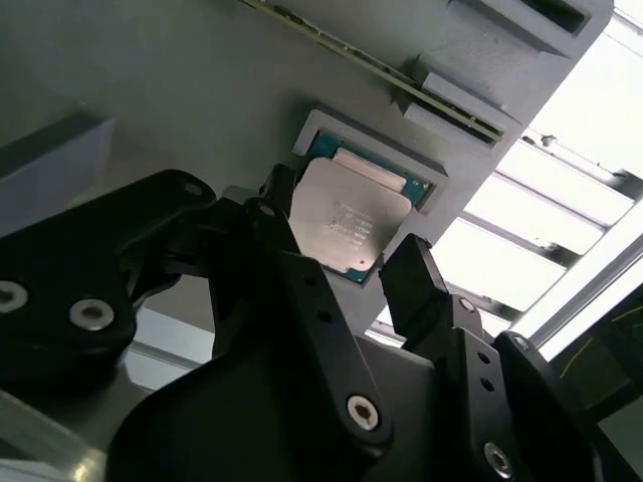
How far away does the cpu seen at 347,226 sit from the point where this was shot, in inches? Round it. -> The cpu seen at 347,226 sits about 6 in away.
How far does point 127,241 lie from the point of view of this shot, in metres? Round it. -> It's roughly 0.08 m from the lens.
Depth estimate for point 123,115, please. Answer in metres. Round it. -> Its depth is about 0.15 m.
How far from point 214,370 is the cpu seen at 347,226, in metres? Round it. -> ~0.10 m
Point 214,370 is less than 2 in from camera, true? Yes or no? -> no
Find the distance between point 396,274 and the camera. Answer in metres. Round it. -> Roughly 0.14 m from the viewpoint.
